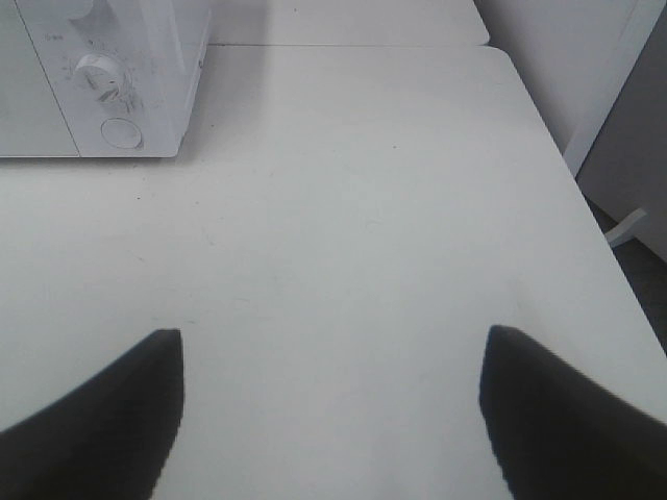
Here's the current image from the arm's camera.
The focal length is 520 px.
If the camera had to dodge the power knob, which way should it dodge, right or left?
right
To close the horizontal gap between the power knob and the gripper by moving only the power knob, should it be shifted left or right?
right
